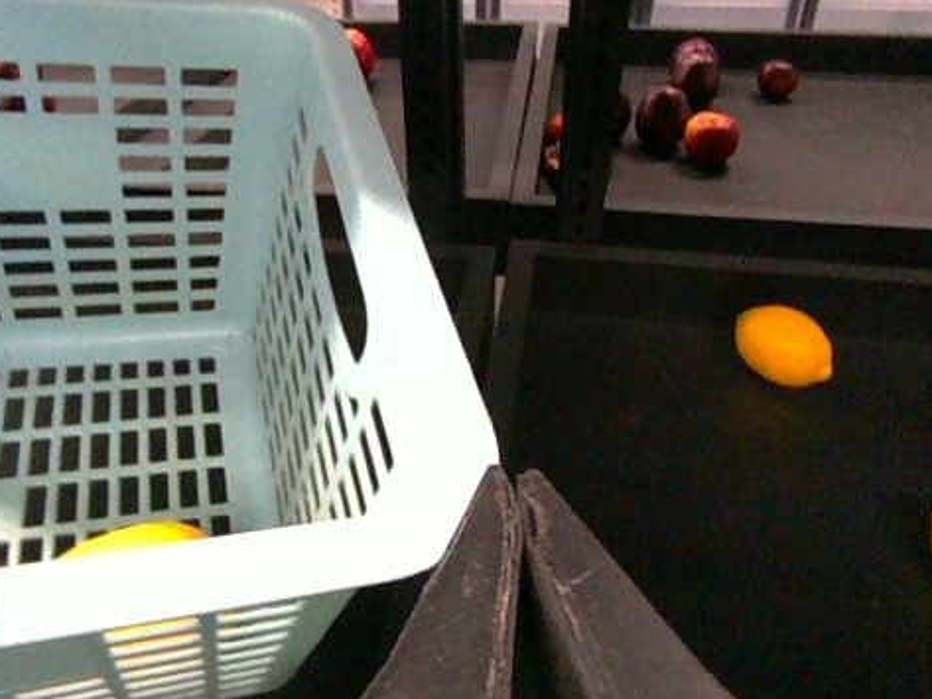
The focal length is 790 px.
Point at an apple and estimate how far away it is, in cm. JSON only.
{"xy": [710, 142], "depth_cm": 109.2}
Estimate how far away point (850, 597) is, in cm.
51.9
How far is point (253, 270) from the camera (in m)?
0.43
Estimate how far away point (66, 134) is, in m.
0.37
